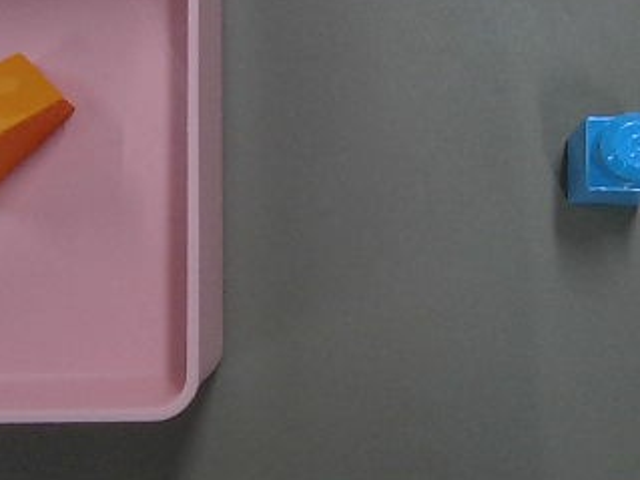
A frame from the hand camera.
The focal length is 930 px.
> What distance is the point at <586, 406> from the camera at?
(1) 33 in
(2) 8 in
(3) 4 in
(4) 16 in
(4)
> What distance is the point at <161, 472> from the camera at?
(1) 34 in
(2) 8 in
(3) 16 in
(3)
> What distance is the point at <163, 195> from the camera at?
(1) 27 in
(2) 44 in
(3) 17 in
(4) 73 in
(3)
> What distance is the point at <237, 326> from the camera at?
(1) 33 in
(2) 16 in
(2)
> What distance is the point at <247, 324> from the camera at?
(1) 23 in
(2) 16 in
(2)
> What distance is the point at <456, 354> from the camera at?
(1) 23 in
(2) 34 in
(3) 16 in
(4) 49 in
(3)
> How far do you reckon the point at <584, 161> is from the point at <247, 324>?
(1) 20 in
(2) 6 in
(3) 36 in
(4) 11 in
(2)
